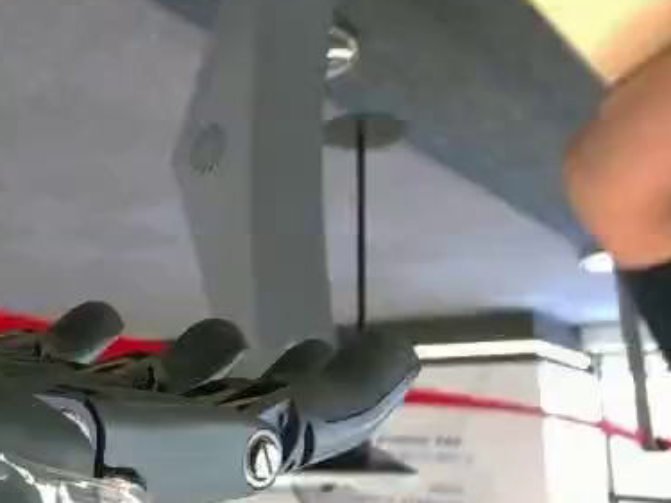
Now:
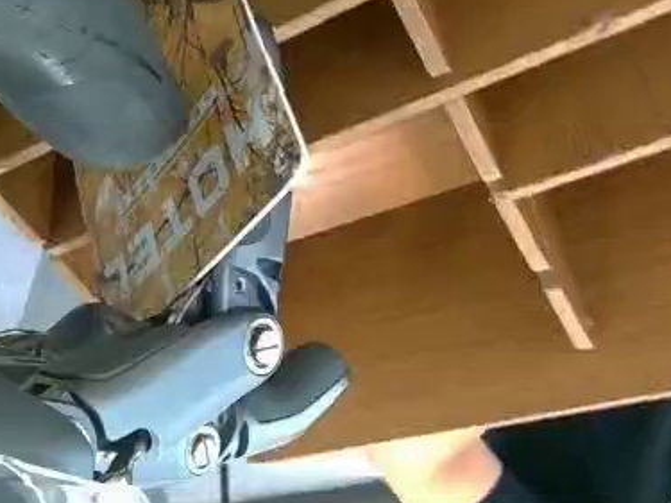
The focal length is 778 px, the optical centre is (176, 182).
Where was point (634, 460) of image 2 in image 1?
out of view
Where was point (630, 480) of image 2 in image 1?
out of view
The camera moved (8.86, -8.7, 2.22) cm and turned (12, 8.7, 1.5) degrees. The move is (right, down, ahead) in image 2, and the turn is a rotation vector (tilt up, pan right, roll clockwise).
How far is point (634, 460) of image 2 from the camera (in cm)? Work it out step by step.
In image 1: out of view, so can't triangulate
Estimated depth ≈ 69.8 cm
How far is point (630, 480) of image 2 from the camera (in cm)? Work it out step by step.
In image 1: out of view, so can't triangulate
Estimated depth ≈ 69.3 cm
